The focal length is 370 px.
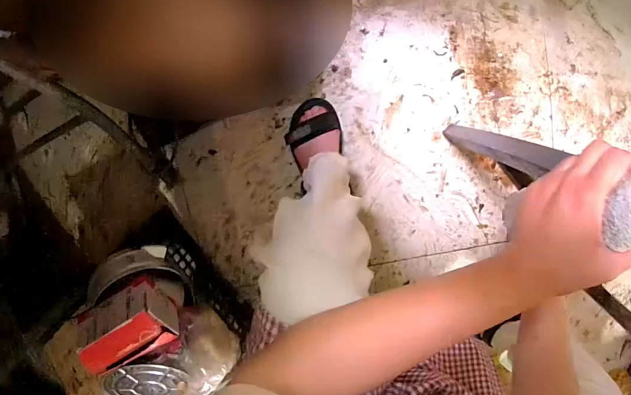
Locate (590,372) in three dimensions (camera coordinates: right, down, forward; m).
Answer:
(0.479, 0.301, 0.452)

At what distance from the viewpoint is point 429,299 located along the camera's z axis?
0.729 feet

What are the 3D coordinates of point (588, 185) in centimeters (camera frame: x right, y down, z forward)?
(16.7, -1.4, 18.0)

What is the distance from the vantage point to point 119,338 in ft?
1.685

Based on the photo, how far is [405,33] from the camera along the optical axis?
638mm

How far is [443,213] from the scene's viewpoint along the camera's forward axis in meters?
0.724

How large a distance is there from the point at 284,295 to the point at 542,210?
8.59 inches

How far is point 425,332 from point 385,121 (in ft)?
1.730

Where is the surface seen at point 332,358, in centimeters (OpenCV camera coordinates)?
(0.9, 10.9, 23.3)

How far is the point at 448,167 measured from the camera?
70.0cm

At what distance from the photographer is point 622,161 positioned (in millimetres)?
170

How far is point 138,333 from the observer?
1.692 ft

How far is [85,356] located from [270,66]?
2.078 feet

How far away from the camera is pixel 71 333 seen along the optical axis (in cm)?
58.6

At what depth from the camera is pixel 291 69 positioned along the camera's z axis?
669 mm

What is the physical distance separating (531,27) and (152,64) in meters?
0.779

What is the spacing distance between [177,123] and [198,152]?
77 mm

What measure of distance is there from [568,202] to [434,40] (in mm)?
547
